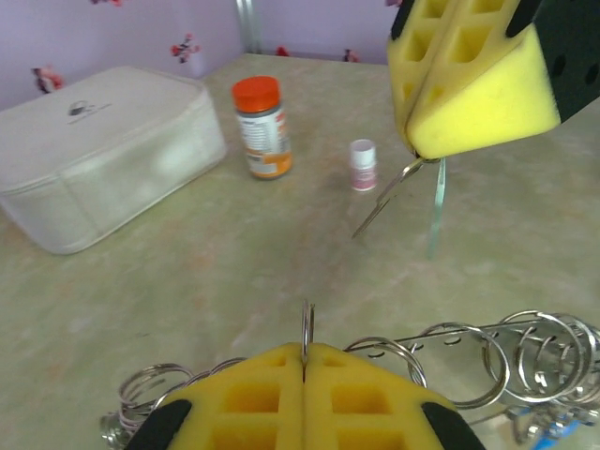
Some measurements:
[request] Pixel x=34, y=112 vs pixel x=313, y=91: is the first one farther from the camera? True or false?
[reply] False.
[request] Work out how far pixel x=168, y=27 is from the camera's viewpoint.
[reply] 26.7 inches.
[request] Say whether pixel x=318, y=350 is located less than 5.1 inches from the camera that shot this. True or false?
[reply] True.
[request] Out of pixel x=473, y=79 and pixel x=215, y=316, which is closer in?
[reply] Pixel x=473, y=79.
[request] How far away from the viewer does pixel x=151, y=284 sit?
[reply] 13.7 inches.
